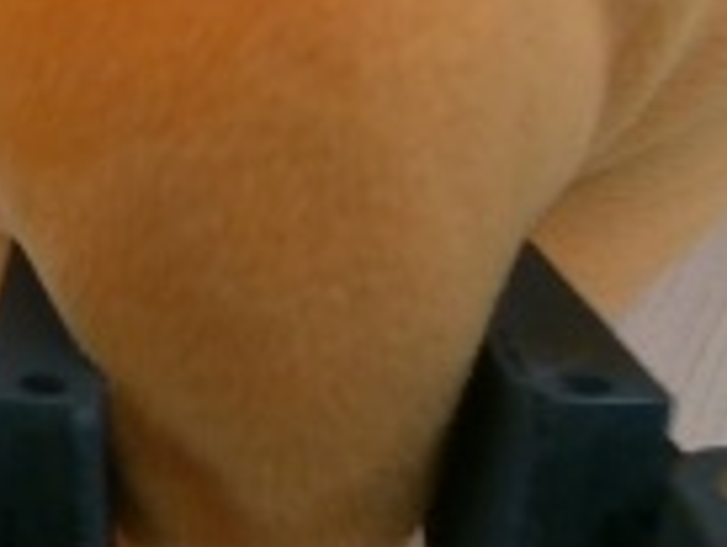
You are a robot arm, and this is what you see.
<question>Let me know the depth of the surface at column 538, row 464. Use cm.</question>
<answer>7.5cm.</answer>
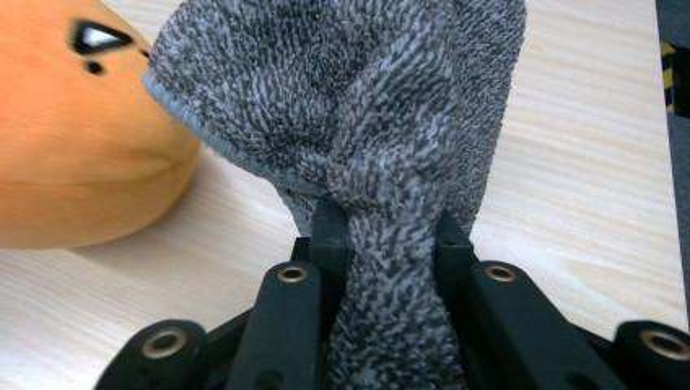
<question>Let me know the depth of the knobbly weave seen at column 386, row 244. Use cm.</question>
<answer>7.4cm.</answer>
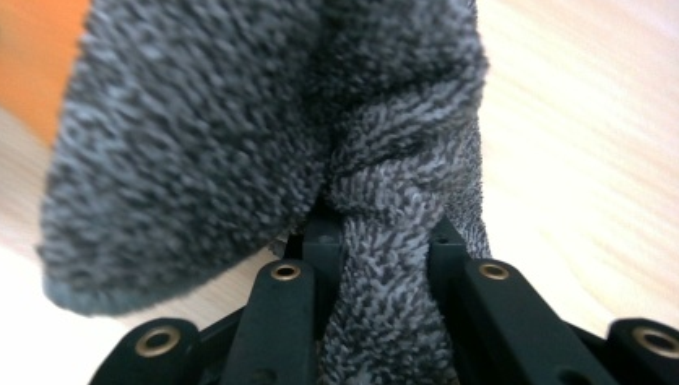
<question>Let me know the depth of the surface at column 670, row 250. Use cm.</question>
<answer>19.5cm.</answer>
